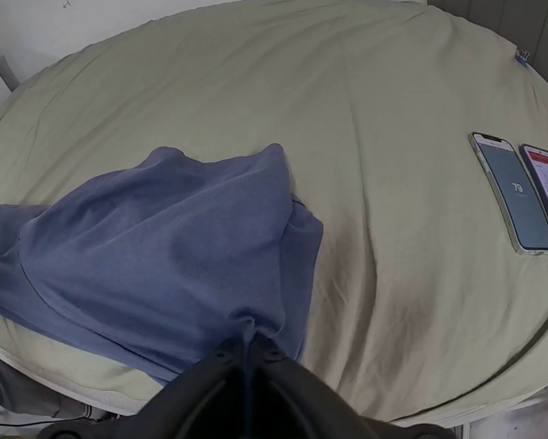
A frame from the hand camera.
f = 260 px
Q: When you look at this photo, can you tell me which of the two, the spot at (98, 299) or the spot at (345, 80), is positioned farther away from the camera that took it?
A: The spot at (345, 80)
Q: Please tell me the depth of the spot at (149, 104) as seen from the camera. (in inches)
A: 11.6 inches
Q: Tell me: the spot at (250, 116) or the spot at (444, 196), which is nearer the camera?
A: The spot at (444, 196)
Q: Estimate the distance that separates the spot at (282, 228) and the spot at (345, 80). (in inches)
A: 9.0 inches
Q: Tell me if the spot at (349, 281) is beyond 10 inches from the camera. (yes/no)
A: No
